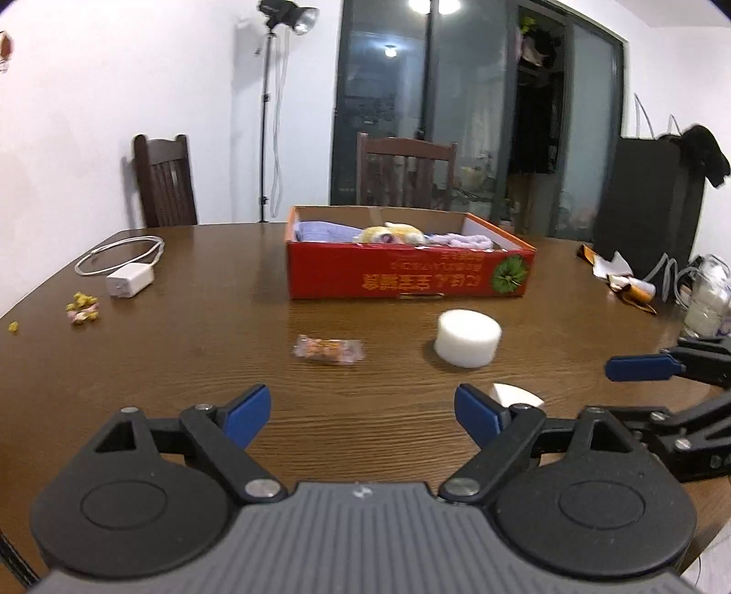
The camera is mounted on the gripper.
What distance separates point (130,335) from the camera? I need it in meters. Number only.
Answer:
0.30
Check which of point (169,294) and point (289,89) is farther from the camera.
Answer:
point (289,89)
What depth would a depth sensor at the camera report for point (468,98)? I need it in meters. Number only.
Answer:
1.87
Give an estimate of the distance between point (464,367) and point (468,98). I need it in meters. Number only.
Answer:
2.19
Can you tell if point (368,11) is more than 1 m away from the camera?
Answer:
Yes.
